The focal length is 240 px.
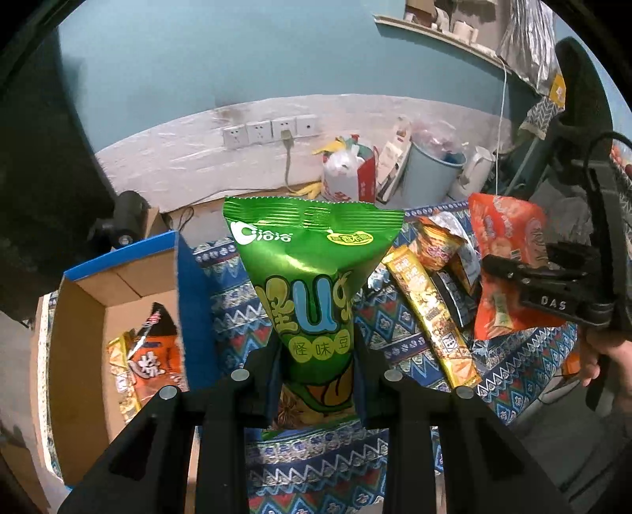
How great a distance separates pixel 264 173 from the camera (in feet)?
2.887

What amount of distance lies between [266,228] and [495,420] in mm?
106

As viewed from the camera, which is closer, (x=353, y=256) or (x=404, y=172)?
(x=353, y=256)

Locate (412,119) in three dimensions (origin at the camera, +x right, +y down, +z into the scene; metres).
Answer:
(0.368, -0.554, 0.738)

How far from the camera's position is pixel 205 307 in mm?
283

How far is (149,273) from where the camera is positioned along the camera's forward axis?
277mm

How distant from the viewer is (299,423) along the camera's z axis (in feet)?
0.340

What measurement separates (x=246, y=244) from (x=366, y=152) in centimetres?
78.6

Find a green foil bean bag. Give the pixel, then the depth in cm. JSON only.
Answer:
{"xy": [311, 276], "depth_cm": 8.4}

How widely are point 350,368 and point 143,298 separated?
35.9 centimetres

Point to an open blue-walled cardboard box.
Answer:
(83,316)

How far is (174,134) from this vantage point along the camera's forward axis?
62.6cm

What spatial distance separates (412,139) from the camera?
761 millimetres

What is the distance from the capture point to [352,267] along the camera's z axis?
0.288ft

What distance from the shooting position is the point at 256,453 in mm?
207

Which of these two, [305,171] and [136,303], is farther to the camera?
[305,171]

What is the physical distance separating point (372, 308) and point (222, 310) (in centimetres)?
20.5

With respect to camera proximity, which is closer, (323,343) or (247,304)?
(323,343)

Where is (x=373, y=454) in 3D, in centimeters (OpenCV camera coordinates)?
(6.6, 21.1, 20.7)
